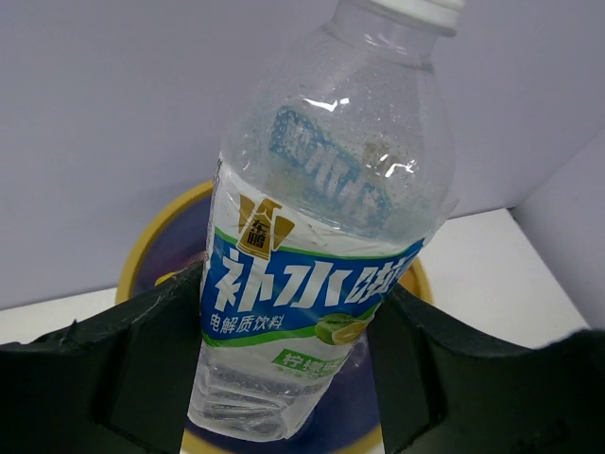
the surface at (44, 65) or the surface at (375, 334) in front = the surface at (375, 334)
the surface at (305, 305)/the surface at (529, 244) farther from lens = the surface at (529, 244)
sensor-to-surface at (122, 234) distance = 443 millimetres
